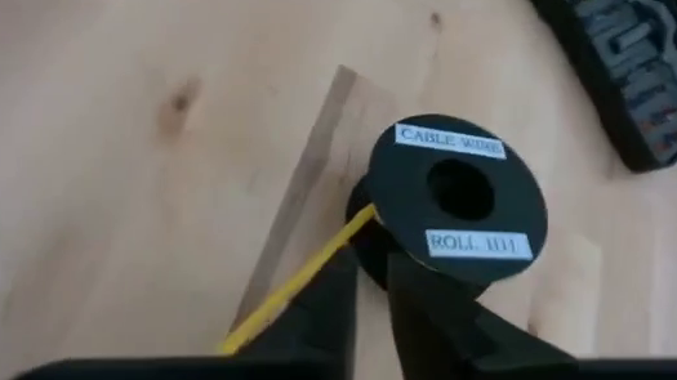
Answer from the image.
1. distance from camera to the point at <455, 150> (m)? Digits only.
0.155
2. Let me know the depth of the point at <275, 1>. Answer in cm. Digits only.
18.6
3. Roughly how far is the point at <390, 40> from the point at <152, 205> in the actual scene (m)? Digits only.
0.135
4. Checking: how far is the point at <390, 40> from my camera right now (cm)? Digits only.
20.7
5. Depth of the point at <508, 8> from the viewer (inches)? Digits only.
9.9
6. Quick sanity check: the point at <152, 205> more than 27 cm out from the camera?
Nope
